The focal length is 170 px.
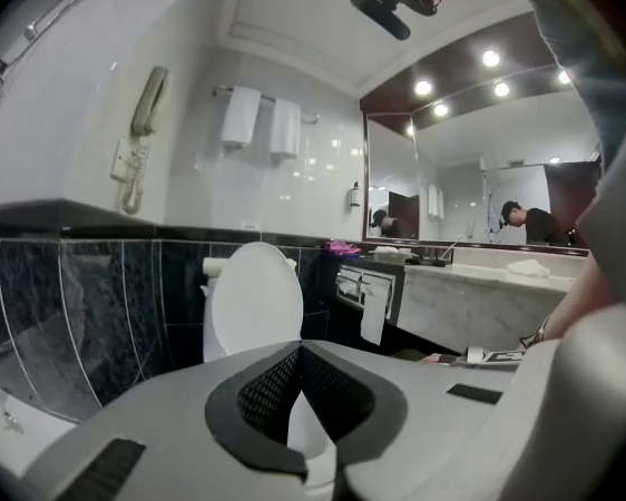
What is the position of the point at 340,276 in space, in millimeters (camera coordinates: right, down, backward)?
(137, 131, -830)

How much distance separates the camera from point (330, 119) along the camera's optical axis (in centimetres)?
99.1

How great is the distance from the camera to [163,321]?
57.5 cm

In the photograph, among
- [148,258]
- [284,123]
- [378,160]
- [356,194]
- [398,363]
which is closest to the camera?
[398,363]

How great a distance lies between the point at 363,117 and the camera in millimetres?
1144

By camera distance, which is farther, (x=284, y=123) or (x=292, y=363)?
(x=284, y=123)

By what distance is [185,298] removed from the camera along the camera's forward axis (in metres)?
0.645

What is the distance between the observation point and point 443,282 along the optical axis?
1.393 feet

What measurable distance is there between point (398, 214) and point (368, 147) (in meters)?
0.556

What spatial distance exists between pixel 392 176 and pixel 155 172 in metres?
1.373

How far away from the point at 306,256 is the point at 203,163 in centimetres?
72.5

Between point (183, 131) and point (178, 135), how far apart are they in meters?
0.029

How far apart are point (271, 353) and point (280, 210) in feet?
2.737

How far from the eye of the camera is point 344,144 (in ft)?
3.467

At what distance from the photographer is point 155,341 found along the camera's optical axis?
45.3 centimetres

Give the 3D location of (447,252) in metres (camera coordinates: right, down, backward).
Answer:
(0.794, 0.005, -0.857)

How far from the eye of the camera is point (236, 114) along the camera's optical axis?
0.625 meters

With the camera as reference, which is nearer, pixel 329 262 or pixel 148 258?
pixel 148 258

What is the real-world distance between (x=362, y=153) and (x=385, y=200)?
400 mm

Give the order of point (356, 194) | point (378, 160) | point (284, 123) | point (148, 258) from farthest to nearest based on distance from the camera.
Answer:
point (378, 160)
point (356, 194)
point (284, 123)
point (148, 258)

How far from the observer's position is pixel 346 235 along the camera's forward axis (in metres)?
1.099

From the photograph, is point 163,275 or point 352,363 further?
point 163,275

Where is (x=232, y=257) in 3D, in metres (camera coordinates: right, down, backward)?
(-0.292, 0.025, -0.569)
